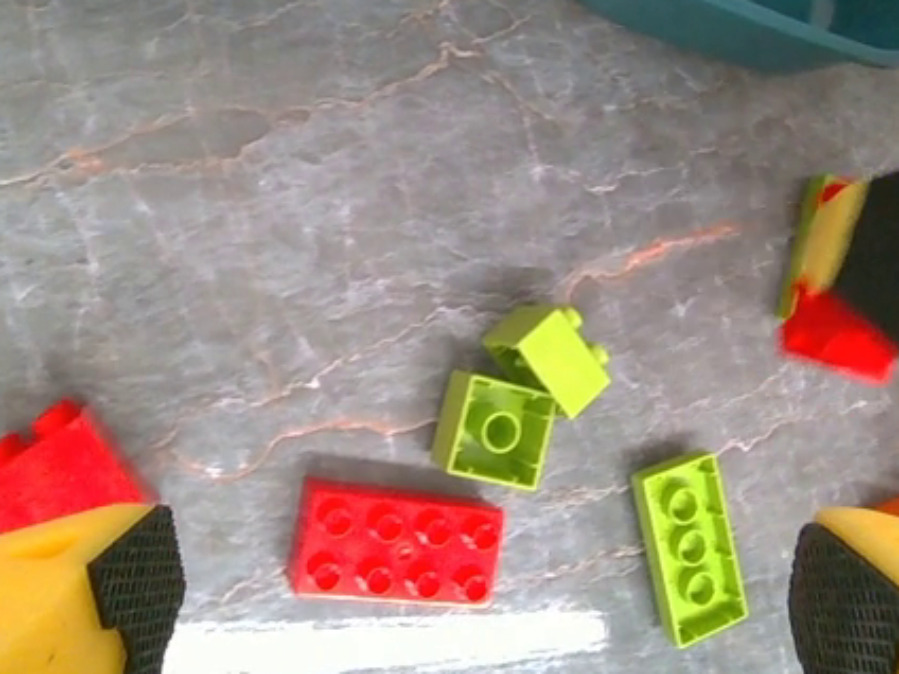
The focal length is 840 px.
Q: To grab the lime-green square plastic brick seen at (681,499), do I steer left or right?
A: Right
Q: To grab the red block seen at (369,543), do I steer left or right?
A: Left
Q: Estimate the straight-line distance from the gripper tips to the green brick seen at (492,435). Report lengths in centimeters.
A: About 18.2 centimeters
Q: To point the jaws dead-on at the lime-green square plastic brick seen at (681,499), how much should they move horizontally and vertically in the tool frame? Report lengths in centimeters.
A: Right 7.3 centimeters and down 15.0 centimeters
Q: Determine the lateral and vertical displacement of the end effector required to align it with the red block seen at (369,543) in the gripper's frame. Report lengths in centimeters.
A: Left 3.5 centimeters and down 12.3 centimeters
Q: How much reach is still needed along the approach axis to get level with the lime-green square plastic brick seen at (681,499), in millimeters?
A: About 168 millimeters
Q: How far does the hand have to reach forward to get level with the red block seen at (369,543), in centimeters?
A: About 11.9 centimeters
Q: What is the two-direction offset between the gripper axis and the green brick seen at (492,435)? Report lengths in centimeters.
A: Right 0.2 centimeters and down 10.5 centimeters
